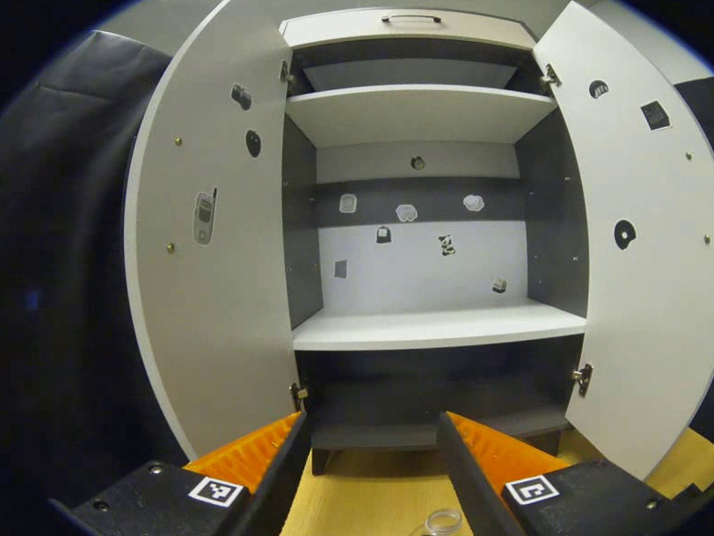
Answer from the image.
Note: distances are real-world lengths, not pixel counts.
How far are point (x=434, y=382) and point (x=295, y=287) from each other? around 0.363 meters
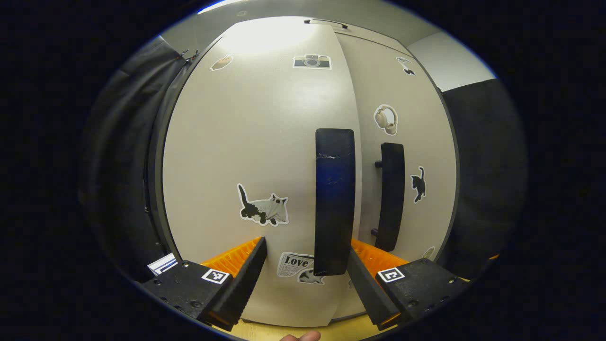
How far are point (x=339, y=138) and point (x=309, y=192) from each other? around 0.063 meters
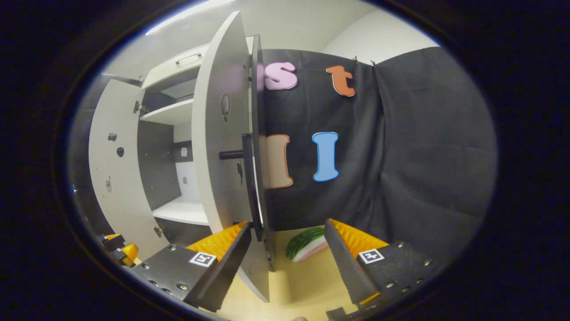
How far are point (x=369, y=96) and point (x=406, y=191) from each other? around 0.690 meters
